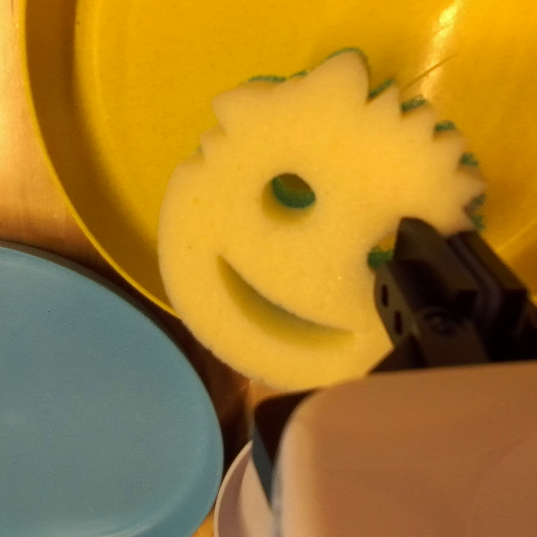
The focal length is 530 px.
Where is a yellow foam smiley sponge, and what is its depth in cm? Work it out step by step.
Location: (323, 248)
Endpoints: (217, 356), (392, 83)
Span in pixels = √((392 − 217)² + (356 − 83)²) = 324 px
Actual span ≈ 9.4 cm
Depth = focal length × actual span / span in pixels = 530 × 9.4 / 324 = 15.4 cm
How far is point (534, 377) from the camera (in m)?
0.077
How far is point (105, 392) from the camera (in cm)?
29.9
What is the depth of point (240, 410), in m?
0.303
